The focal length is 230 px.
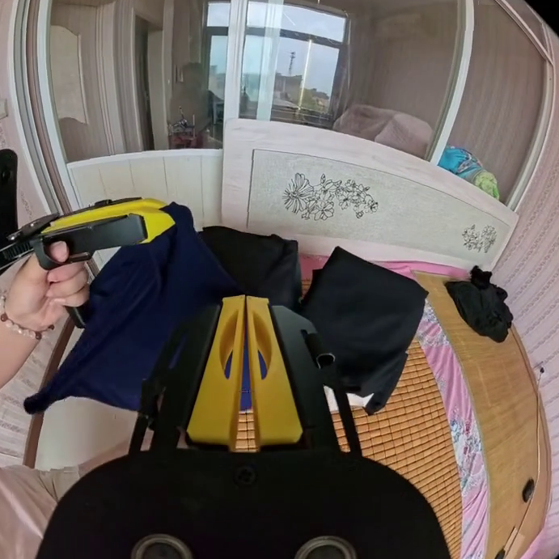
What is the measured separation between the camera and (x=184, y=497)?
3.2 cm

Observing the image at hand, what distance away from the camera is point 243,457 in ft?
0.14

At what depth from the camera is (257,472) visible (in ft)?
0.13

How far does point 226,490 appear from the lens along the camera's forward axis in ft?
0.12

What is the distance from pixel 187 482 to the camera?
0.04 meters

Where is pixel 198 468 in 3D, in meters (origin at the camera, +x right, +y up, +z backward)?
(-0.018, -0.044, -0.039)

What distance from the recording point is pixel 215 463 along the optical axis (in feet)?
0.14

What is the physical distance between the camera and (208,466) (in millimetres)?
40

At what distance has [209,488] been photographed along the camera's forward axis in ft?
0.12

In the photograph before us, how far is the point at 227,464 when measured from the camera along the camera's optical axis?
0.04 m
